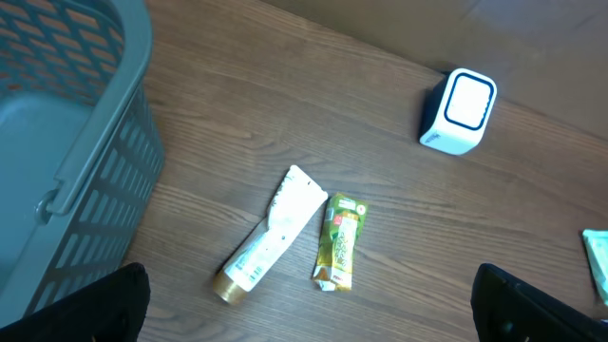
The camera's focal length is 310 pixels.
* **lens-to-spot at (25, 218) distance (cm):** 40.6
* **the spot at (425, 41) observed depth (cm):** 55.1
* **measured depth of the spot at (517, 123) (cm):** 61.0
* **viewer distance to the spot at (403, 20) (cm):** 52.5
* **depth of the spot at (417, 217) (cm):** 52.2
